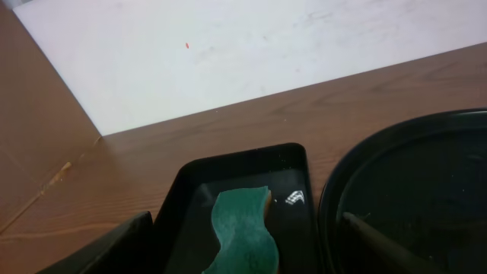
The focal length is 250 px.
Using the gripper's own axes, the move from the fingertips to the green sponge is 0.3 centimeters right, 13.1 centimeters down and 8.9 centimeters forward.
